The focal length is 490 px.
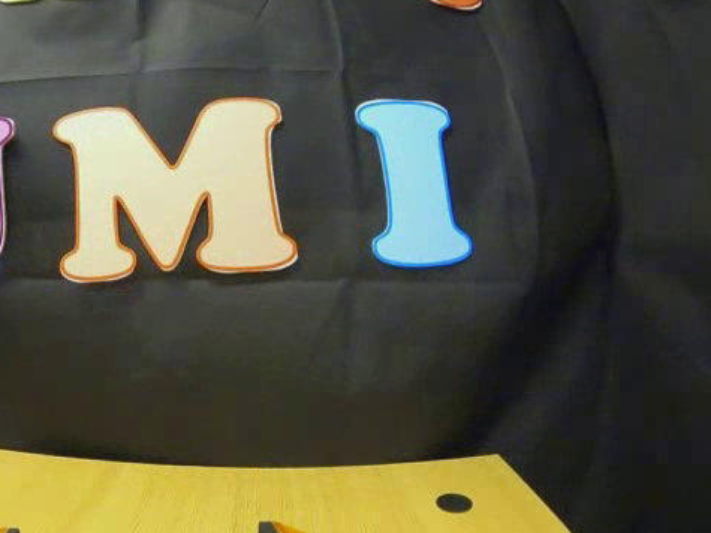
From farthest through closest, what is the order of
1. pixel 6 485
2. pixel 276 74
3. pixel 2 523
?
1. pixel 276 74
2. pixel 6 485
3. pixel 2 523

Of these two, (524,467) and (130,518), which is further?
(524,467)

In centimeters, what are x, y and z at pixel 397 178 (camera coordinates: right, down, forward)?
(7.1, -14.7, 74.1)

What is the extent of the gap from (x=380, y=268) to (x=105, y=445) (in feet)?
1.756

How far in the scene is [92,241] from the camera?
2.094ft

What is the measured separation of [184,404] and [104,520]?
24.4 cm

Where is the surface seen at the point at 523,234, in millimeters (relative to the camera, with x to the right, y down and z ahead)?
(285, -69, 786)

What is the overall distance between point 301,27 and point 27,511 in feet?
2.969

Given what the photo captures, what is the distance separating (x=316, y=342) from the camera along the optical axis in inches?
28.36

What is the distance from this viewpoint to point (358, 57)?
0.735 meters

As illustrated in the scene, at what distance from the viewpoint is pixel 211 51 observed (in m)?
0.683

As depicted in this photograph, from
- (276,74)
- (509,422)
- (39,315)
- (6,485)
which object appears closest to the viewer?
(6,485)

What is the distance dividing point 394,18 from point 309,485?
0.844 metres

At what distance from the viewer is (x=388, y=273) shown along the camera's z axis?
0.739m

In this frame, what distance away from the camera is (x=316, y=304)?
0.717 m

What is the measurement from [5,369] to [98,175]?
0.386 m

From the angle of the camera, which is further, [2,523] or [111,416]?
[111,416]

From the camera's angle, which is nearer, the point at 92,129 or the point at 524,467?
the point at 92,129

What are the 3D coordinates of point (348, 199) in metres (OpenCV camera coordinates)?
(-0.006, -0.109, 0.725)

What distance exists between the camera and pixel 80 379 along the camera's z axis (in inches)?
25.35

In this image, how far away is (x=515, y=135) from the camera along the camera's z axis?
78.8 centimetres

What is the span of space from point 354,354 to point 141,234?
369 millimetres

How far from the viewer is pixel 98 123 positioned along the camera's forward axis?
2.088 feet
